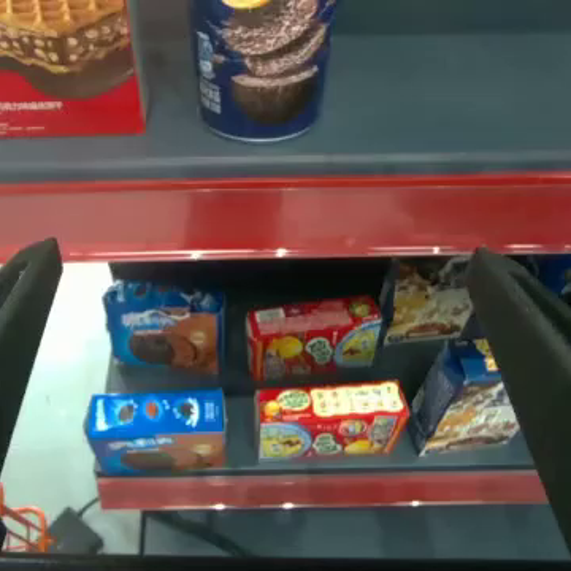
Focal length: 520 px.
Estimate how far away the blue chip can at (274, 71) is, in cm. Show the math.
Physical span ≈ 6.2 cm
Endpoints: (197, 71), (325, 71)
Span in pixels = 325 − 197 = 128 px
Depth = focal length × physical span ÷ span in pixels = 520 × 6.2 ÷ 128 = 25.2 cm
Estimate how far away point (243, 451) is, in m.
0.585
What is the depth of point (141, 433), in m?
0.512
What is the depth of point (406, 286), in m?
0.598
